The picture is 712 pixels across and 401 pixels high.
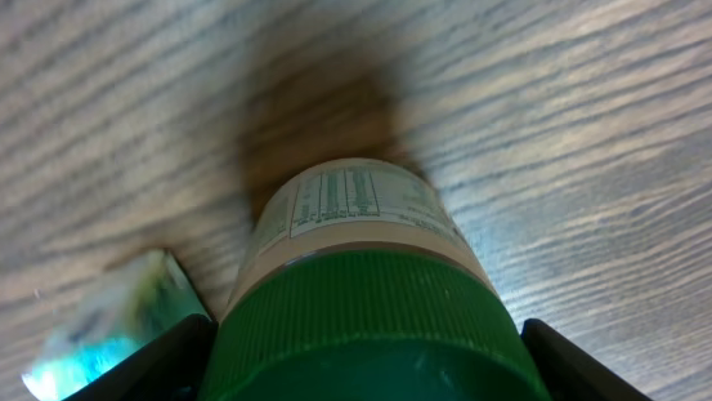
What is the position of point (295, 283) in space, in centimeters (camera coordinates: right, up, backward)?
(-1.1, -1.4, -7.4)

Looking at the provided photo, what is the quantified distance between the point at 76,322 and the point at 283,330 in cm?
7.9

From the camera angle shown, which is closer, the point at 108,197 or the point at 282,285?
the point at 282,285

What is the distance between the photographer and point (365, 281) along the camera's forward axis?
72mm

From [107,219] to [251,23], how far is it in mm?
81

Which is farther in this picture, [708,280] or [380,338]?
[708,280]

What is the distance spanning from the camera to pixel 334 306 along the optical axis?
6.8 cm

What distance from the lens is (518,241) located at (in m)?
0.151

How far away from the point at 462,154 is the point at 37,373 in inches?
5.12

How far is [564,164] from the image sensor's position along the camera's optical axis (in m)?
0.140

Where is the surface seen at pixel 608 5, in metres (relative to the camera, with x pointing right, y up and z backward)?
(0.075, 0.058, -0.120)

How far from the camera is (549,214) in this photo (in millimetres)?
147

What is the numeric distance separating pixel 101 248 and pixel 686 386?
24.9 cm

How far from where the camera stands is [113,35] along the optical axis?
0.118 m

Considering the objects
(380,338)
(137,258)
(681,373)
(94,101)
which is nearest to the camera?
(380,338)

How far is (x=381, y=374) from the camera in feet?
0.209

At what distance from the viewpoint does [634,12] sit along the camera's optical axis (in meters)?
0.121

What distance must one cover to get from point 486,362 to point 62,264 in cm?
14.6

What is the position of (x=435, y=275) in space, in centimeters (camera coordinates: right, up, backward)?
(1.5, -1.4, -7.7)

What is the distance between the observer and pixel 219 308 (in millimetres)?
156

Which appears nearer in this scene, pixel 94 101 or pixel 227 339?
pixel 227 339

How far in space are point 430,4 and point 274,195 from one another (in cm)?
7.4

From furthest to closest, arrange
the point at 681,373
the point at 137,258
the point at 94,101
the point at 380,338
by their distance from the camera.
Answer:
the point at 681,373 > the point at 137,258 > the point at 94,101 > the point at 380,338
